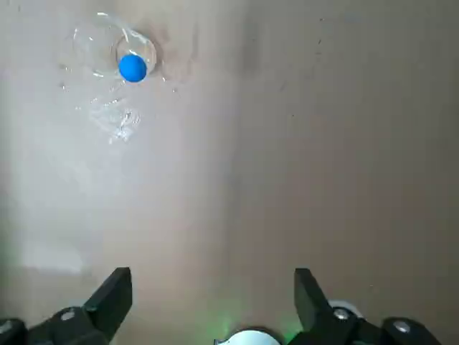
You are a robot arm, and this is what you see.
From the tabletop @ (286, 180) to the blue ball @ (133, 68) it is 353mm.
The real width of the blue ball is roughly 34mm.
